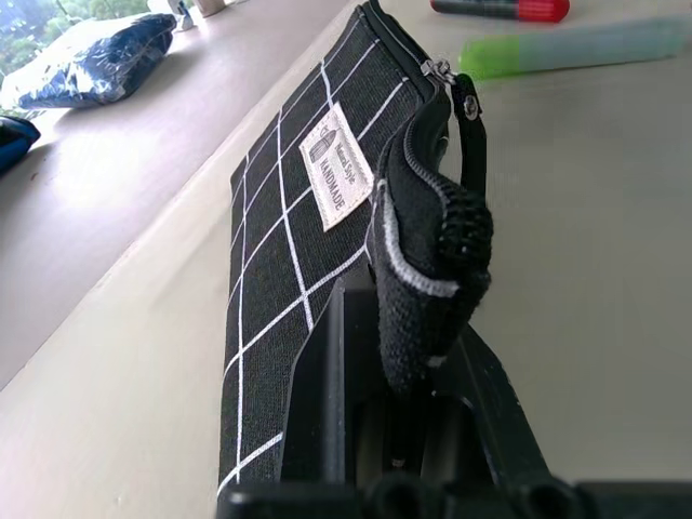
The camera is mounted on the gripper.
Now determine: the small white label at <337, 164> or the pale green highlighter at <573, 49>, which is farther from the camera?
My answer is the pale green highlighter.
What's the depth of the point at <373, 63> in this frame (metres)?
0.162 m or so.
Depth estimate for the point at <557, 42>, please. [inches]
8.9 in from the camera.
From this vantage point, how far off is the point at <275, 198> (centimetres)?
19.1 cm from the camera.
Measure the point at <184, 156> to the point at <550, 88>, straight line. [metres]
0.244 m or so.
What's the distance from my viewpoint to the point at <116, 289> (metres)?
Close to 0.225 m.
